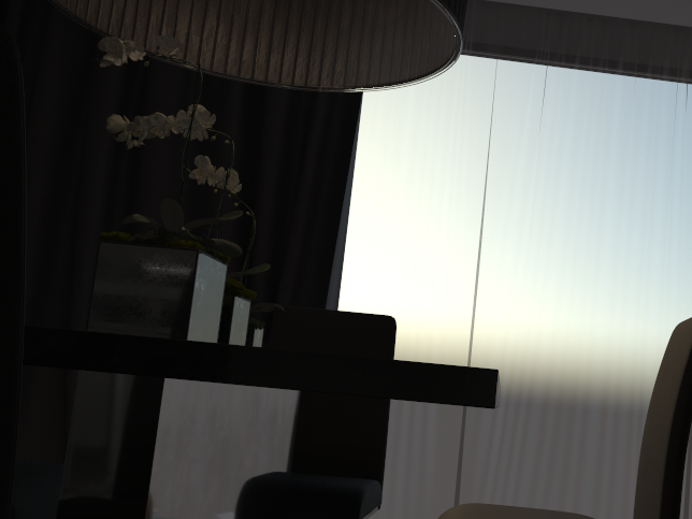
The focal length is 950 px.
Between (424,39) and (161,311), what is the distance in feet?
2.56

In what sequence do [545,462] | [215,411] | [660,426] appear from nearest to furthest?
[215,411] < [660,426] < [545,462]

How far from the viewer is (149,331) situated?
57.1 inches

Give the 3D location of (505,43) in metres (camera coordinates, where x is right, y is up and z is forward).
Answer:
(0.79, 1.07, 4.65)

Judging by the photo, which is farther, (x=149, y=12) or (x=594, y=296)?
(x=594, y=296)

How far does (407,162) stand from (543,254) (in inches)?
31.2

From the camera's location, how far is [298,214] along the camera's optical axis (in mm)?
4369

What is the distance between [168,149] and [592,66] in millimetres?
2071

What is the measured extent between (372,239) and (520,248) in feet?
2.34

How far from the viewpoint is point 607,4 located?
4.04m

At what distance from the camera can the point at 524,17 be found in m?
4.66

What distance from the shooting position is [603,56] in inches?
181

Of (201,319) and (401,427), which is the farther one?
(401,427)

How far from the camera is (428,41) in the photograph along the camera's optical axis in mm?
1877

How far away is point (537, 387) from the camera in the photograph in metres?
4.41

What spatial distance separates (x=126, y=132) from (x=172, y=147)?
8.94 ft

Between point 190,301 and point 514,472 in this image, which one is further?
point 514,472

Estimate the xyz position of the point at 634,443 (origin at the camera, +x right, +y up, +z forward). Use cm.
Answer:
(136, -88, 433)

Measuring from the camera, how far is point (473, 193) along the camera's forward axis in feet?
14.9

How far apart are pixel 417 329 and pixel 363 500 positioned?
2186mm

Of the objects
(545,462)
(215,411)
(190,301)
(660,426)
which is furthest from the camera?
(545,462)

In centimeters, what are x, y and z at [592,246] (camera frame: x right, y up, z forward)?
(119, 7, 448)

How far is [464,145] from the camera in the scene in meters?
4.57
